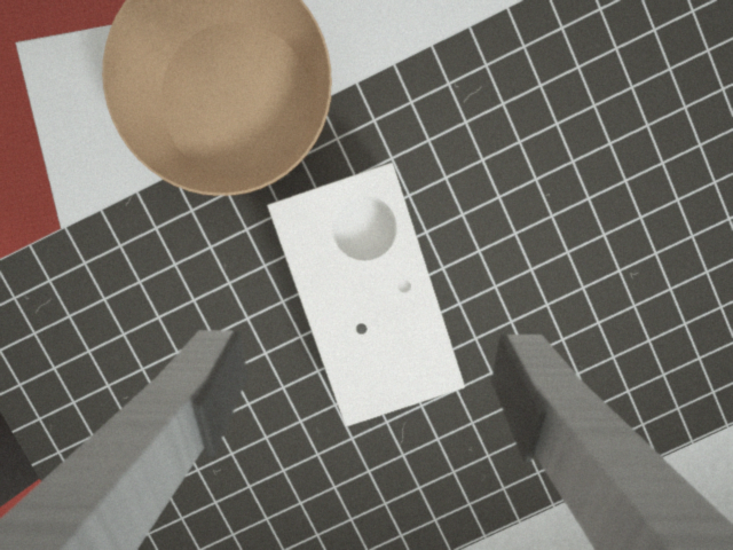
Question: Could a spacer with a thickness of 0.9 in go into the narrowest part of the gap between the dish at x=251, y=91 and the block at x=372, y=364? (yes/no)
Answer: No.

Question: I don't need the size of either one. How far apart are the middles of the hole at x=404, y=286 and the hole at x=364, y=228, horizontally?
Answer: 1.6 in.

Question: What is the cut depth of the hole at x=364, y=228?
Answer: 0.6 in.

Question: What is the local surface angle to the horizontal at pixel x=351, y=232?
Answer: 0 degrees.

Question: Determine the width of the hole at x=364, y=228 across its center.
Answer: 1.5 in.

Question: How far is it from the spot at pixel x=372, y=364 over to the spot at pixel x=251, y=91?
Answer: 7.5 in.

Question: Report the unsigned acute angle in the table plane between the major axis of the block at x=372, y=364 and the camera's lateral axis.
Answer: 71 degrees.

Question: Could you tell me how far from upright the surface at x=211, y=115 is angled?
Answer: 90 degrees.

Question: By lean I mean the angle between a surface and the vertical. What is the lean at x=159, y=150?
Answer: 24 degrees.

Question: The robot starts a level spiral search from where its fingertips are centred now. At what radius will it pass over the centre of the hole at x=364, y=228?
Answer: 1.4 in.

